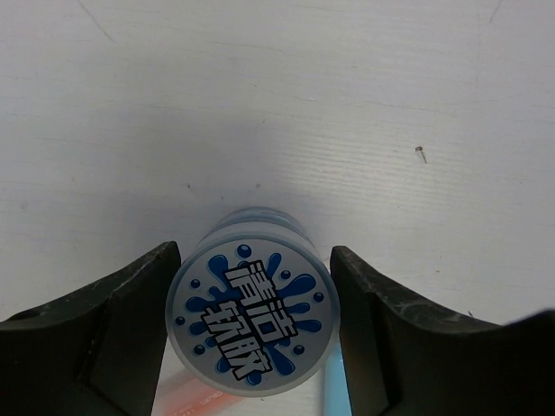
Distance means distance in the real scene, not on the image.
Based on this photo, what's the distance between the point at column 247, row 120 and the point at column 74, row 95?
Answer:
roughly 9.3 cm
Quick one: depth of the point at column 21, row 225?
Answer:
roughly 19.0 cm
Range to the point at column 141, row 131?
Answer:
roughly 18.7 cm
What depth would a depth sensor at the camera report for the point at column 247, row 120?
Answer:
roughly 18.7 cm
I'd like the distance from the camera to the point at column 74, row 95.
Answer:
roughly 18.4 cm
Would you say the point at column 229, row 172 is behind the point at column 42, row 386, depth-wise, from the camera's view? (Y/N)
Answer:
Y
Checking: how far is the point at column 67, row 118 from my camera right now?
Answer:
roughly 18.5 cm
